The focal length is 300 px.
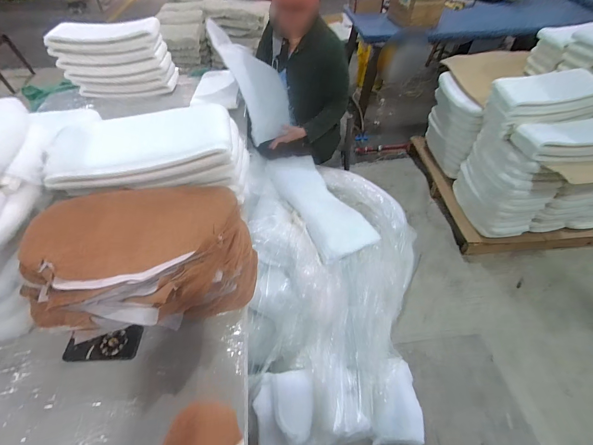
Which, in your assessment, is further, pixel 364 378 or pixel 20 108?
pixel 364 378

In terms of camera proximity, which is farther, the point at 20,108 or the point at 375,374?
the point at 375,374

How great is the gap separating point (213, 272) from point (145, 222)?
21.2cm

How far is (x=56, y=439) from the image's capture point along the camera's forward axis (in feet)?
1.943

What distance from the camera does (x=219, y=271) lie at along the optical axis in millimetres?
658

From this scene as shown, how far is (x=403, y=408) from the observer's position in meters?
1.045

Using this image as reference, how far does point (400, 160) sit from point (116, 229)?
2011 millimetres

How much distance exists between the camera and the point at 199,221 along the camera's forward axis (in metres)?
0.706

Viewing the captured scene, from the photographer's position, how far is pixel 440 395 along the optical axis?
4.121ft

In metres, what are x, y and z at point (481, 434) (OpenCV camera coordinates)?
(0.721, 0.828, 1.159)

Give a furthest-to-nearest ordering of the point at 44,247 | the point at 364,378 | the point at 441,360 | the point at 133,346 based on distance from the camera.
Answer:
the point at 441,360 → the point at 364,378 → the point at 133,346 → the point at 44,247

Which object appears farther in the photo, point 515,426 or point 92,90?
point 92,90

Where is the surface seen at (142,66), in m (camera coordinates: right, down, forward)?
(-0.712, -0.725, 1.378)

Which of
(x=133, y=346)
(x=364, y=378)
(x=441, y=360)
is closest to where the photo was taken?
(x=133, y=346)

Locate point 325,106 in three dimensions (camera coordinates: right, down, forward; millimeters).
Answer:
(134, -543, 1396)

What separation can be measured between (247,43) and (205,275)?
80.52 inches

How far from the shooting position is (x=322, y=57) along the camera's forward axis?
128.0 centimetres

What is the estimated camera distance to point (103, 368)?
676 millimetres

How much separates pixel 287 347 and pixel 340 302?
9.95 inches

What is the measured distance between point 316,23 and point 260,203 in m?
0.789

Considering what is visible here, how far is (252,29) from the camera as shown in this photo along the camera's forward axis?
82.73 inches

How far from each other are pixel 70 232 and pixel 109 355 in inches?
11.68

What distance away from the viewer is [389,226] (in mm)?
1312
